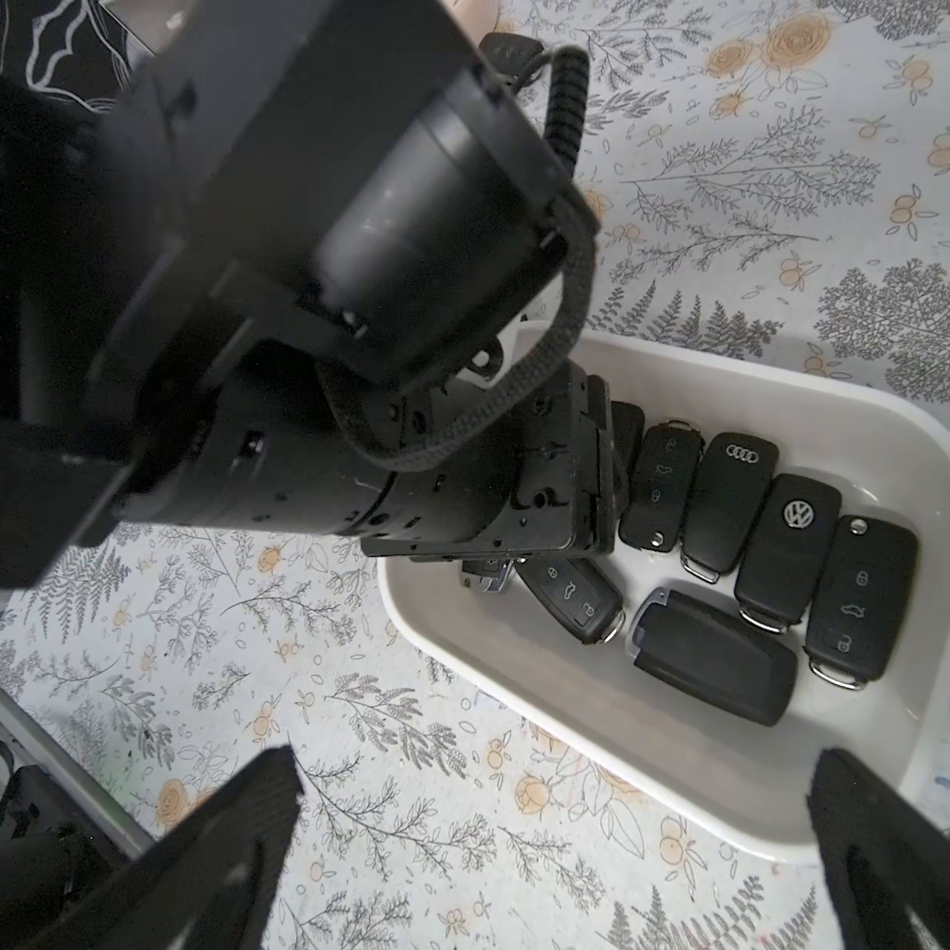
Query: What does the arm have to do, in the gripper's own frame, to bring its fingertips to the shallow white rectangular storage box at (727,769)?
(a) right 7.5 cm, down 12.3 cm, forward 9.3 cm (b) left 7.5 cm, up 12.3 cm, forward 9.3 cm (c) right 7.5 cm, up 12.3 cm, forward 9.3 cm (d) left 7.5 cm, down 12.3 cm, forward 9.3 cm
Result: a
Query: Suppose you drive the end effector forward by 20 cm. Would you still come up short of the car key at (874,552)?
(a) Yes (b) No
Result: b
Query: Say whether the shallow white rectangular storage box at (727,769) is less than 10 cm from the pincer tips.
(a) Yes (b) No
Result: b
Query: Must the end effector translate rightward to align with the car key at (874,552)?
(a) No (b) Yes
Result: b
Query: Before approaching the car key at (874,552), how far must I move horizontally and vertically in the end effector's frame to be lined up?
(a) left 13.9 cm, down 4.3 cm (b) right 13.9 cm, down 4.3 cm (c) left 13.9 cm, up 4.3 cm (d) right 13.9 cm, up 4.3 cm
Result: b
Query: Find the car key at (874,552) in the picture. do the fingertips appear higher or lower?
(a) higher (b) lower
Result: b
